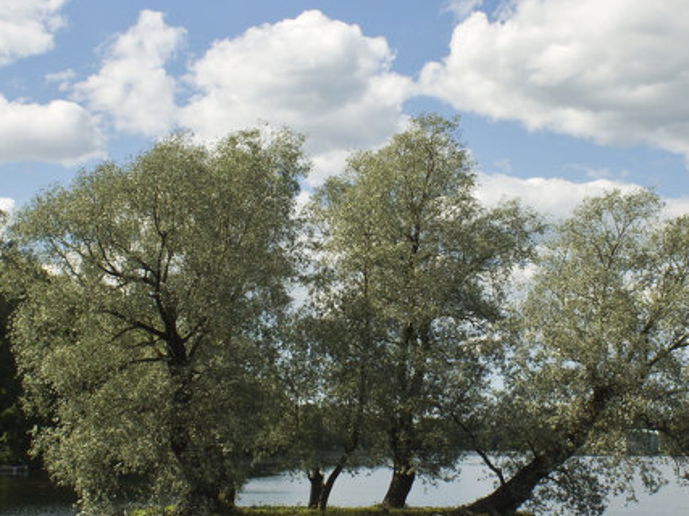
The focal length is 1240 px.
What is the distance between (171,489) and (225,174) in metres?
11.6

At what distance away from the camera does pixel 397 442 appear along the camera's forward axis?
1857 inches

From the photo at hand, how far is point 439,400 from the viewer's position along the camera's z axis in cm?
4627

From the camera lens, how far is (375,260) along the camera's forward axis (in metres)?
46.5

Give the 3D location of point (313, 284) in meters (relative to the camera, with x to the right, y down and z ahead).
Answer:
(-1.15, 1.05, 48.03)

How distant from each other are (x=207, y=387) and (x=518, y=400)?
37.2 feet

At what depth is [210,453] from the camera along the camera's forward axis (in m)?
46.1

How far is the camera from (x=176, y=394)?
4562 cm

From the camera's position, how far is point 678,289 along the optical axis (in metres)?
44.3

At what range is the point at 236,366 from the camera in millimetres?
45656

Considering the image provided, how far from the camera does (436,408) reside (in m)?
46.2

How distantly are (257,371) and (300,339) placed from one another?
203 centimetres

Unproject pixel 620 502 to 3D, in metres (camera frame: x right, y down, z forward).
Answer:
(15.89, 14.09, 70.87)

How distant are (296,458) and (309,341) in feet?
15.5

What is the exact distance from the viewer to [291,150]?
163ft

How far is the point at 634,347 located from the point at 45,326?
21515 millimetres

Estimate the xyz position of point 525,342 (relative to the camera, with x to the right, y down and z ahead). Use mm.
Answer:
(6732, 3170, 45956)

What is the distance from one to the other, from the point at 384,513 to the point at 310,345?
6.80 m
